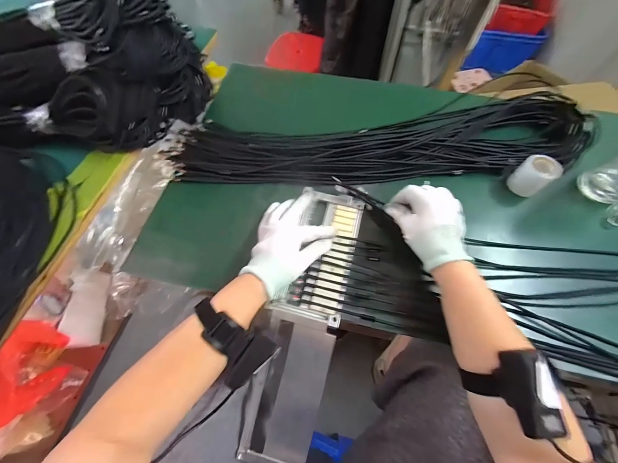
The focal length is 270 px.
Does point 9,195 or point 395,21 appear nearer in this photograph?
point 9,195

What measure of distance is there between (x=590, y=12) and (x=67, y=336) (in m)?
2.304

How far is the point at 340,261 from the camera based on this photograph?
395 mm

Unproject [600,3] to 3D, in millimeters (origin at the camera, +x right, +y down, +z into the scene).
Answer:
(1293, -1013, 1180)

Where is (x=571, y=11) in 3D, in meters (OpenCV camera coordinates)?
(1.288, -1.079, 1.308)

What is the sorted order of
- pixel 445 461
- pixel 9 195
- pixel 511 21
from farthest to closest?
pixel 511 21 → pixel 9 195 → pixel 445 461

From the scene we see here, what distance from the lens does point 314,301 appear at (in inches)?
14.53

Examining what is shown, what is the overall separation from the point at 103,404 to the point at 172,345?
73mm

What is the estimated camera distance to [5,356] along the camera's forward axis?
50.0 cm

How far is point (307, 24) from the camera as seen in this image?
4.410ft

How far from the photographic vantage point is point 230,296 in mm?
315

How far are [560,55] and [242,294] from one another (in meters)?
1.968

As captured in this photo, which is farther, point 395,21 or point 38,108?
point 395,21

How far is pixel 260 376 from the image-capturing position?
35.1cm

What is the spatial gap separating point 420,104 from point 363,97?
14.2 cm

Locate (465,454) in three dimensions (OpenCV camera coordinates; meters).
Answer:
(0.177, 0.253, 0.302)

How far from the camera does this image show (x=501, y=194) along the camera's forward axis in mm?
456

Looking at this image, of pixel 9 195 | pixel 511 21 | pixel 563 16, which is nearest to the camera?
pixel 9 195

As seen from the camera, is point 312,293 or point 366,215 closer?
point 312,293

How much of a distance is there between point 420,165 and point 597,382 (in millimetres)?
843

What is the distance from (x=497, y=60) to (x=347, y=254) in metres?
1.984

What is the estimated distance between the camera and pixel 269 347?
0.316 meters

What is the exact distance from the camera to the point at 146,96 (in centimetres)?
42.8
